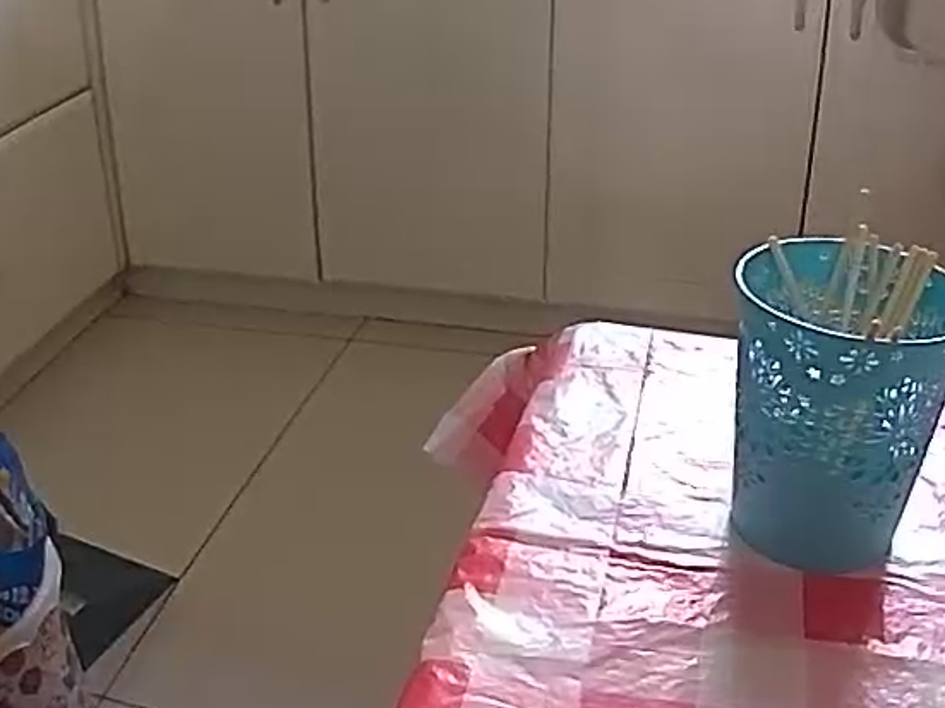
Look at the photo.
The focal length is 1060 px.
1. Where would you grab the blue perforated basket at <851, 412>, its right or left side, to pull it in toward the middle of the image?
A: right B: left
B
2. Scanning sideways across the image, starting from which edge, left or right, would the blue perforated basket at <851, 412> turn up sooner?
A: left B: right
B
